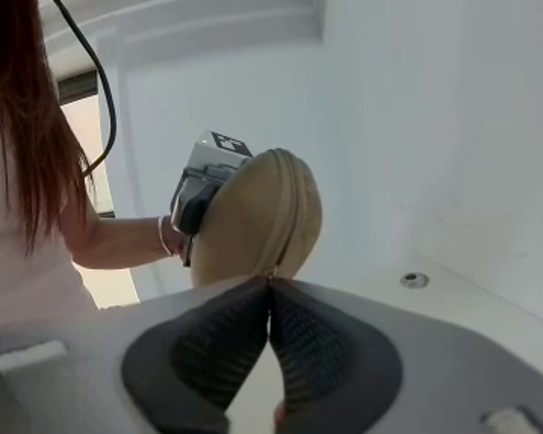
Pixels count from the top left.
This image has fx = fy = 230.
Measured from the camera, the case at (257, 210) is 12.2 centimeters away.
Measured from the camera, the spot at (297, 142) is 95.6 centimeters away.
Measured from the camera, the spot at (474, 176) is 36.6 centimeters away.
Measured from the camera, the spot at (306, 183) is 12.2 centimeters away.
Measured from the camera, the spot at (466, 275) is 43.7 centimeters away.
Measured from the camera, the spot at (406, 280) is 53.0 centimeters away.
